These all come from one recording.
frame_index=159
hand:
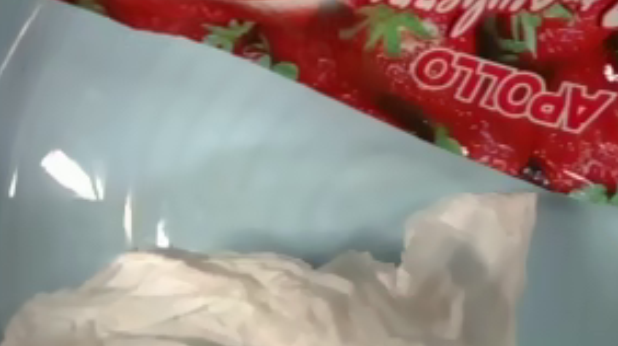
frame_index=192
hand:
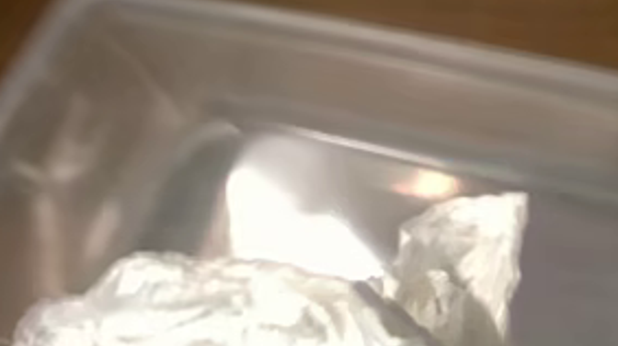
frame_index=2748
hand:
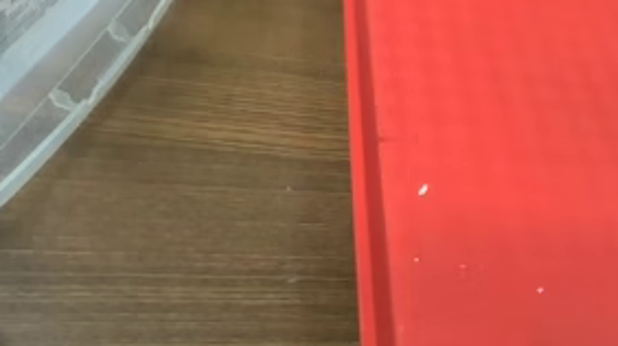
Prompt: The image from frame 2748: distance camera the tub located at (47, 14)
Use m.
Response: The tub located at (47, 14) sits about 0.279 meters away.

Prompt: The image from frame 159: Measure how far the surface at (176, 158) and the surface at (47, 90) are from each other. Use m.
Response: approx 0.028 meters

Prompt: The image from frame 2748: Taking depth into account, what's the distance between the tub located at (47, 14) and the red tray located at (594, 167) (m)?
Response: Just about 0.235 meters.

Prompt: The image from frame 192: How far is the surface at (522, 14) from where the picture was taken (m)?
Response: Maybe 0.381 meters.

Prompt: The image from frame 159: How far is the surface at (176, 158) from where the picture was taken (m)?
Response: Approximately 0.139 meters.

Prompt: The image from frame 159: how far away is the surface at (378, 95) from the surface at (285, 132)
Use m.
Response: About 0.023 meters.

